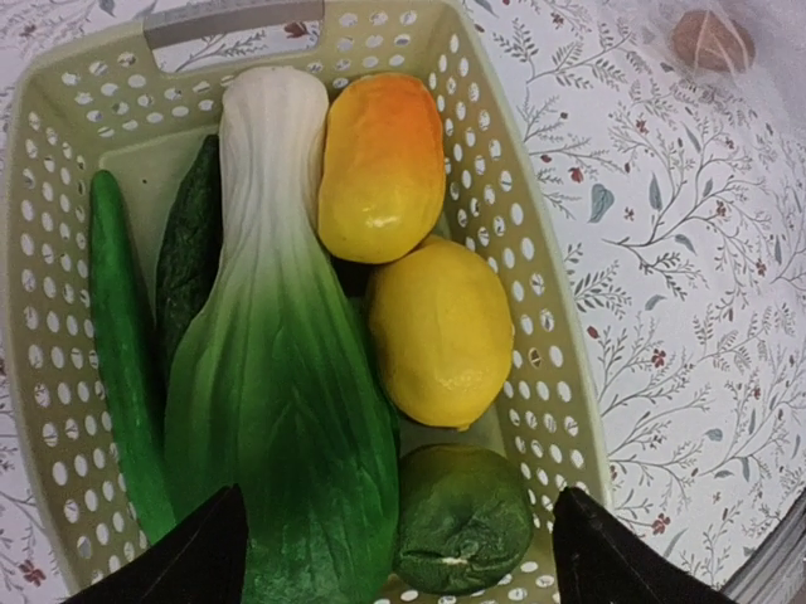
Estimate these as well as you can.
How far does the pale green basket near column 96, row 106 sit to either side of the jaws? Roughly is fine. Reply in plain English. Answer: 6 inches left, more or less.
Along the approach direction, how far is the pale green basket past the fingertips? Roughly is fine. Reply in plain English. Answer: Roughly 5 inches.
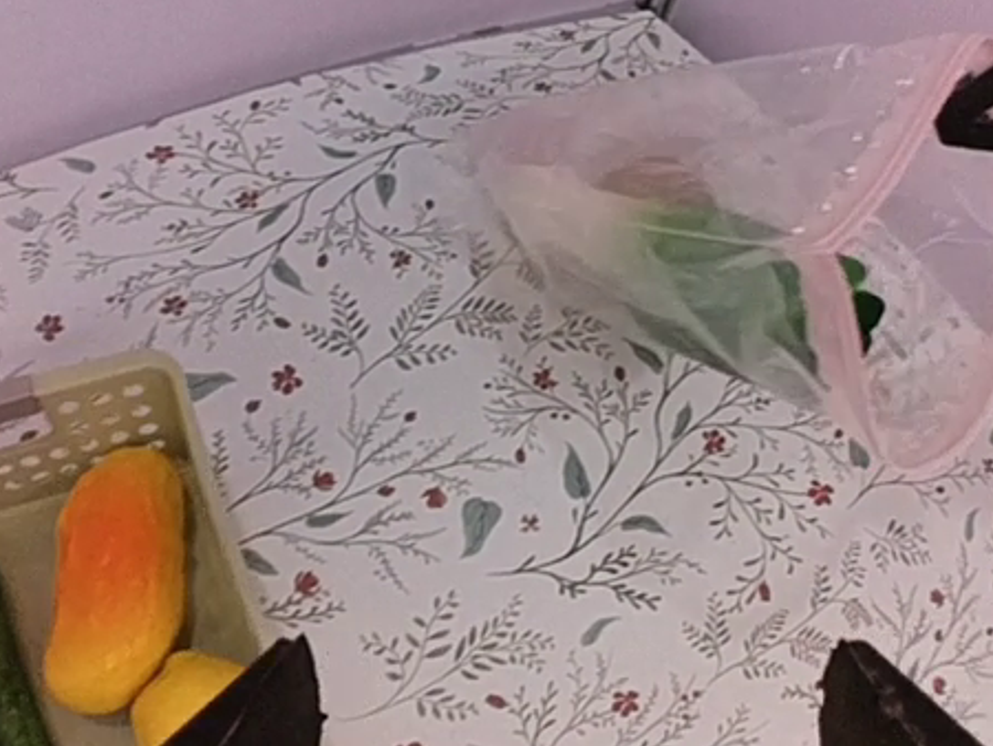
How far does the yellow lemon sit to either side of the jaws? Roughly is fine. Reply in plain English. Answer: 6 inches left, more or less.
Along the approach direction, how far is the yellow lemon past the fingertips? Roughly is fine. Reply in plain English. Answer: Roughly 3 inches.
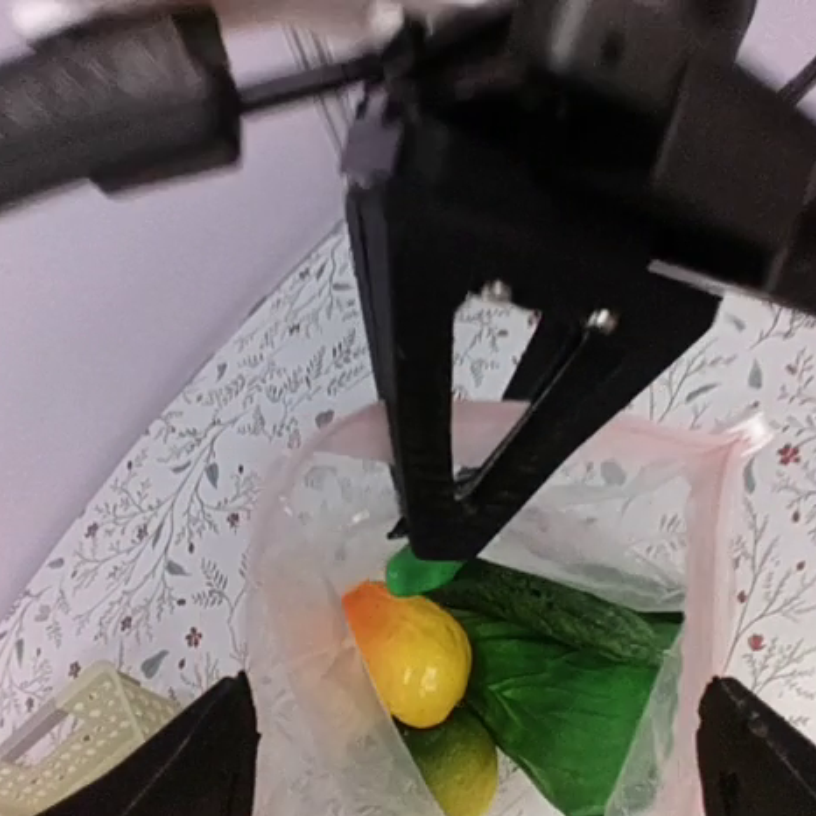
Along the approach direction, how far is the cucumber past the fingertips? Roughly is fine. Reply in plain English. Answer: Roughly 4 inches.
